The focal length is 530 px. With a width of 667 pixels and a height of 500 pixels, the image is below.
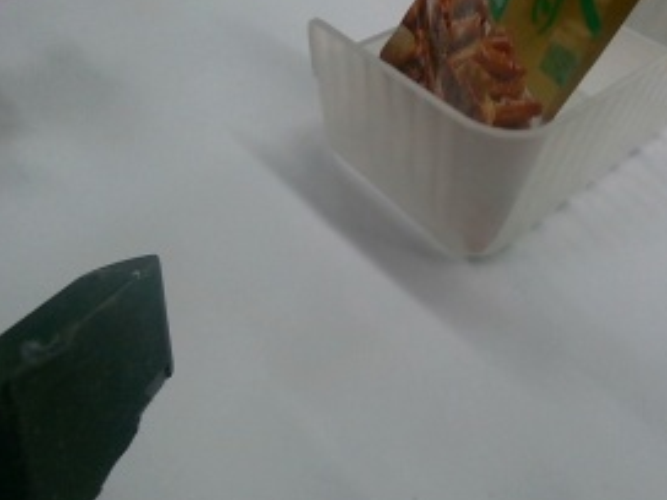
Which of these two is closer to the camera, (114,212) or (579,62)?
(579,62)

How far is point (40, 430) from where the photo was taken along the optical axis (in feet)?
0.199

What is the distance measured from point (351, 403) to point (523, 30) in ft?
0.558

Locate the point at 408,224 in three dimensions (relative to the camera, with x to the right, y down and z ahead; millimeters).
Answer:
(41, -14, 290)

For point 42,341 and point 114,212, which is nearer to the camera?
point 42,341

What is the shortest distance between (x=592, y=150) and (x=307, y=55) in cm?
22.5

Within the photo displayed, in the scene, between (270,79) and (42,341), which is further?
(270,79)

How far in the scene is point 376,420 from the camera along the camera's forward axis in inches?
8.78

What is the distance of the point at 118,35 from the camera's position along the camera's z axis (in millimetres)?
413

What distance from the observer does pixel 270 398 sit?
0.232 metres

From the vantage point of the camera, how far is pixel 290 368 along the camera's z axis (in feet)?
0.784

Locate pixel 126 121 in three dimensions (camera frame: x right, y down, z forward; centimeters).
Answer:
(-13.1, -8.2, 34.9)

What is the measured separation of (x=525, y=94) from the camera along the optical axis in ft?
0.712

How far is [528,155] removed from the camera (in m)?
0.203

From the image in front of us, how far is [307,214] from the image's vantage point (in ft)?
0.970

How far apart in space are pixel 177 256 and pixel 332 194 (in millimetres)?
89

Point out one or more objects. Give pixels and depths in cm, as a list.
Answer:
- pouch (511, 15): 21.3 cm
- ribbed bin (437, 162): 22.7 cm

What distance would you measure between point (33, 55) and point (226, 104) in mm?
156
